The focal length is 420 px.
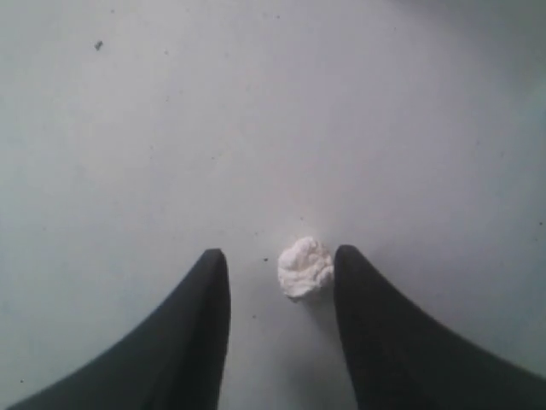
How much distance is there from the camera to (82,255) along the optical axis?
14.3 cm

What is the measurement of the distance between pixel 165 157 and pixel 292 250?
0.173 feet

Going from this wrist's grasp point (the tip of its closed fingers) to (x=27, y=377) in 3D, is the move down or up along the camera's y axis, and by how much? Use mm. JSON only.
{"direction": "down", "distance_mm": 32}

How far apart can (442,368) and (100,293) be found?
0.111 m

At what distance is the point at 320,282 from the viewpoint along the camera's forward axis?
0.410 feet

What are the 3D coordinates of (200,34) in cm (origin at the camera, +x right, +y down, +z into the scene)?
(-2.4, -5.1, 14.3)

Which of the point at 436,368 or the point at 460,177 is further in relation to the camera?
the point at 460,177

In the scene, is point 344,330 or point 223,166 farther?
point 223,166

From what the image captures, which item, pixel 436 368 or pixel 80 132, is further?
pixel 80 132

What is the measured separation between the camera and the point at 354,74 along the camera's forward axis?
138mm

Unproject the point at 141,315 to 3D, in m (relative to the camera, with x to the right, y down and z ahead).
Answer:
(-0.043, 0.043, 0.140)

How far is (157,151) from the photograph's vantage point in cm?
14.2

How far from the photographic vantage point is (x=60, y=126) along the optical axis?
0.145 metres

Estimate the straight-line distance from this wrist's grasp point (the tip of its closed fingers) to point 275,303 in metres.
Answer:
0.017

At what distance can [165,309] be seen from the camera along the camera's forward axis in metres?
0.089

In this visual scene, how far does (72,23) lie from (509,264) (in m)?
0.164

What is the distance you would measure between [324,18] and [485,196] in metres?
0.077

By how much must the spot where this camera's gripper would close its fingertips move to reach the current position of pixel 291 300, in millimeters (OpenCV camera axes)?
(7, 4, 14)

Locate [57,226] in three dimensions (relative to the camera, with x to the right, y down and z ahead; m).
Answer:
(-0.073, 0.014, 0.144)

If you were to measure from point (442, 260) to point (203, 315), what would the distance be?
0.081m

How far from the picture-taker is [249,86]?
14.1 cm

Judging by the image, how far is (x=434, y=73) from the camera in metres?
0.136

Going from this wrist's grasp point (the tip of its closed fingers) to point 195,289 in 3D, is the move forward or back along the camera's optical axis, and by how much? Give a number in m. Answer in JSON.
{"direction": "back", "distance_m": 0.022}

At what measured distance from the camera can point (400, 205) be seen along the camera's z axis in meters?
0.135

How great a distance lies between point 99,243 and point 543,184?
0.144 m
